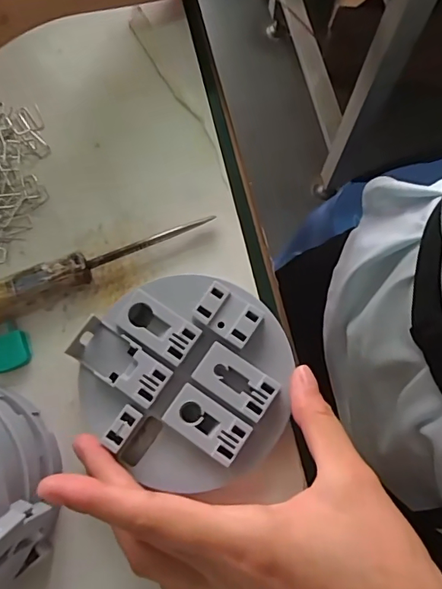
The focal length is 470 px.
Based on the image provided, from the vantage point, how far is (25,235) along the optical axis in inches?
10.25

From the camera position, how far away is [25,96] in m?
0.28

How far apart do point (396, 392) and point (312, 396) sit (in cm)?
14.0

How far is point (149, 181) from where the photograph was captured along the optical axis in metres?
0.27

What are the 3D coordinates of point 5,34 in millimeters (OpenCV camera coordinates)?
(-102, -122, 225)

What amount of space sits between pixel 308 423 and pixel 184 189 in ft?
0.47

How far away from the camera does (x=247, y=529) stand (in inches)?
6.72

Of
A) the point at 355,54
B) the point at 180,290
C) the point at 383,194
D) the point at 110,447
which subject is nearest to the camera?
the point at 110,447

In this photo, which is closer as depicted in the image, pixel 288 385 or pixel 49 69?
pixel 288 385

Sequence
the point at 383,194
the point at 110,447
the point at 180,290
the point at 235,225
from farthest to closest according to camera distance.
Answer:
the point at 383,194 > the point at 235,225 > the point at 180,290 > the point at 110,447

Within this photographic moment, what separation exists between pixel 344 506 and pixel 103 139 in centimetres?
23.0

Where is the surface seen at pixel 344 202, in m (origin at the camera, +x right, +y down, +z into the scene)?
(0.154, -0.114, 0.604)

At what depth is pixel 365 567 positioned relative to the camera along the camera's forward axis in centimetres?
16.8

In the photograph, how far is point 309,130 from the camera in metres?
1.07

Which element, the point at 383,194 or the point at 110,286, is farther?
the point at 383,194

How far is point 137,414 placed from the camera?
216 mm

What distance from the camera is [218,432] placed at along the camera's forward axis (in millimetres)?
215

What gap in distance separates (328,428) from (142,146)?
18.7 centimetres

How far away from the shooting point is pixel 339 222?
0.60 metres

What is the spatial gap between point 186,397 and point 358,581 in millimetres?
100

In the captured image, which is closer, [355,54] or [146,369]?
[146,369]

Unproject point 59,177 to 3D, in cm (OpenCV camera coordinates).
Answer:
(-9.2, -6.7, 27.2)

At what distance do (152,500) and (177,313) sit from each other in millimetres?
87
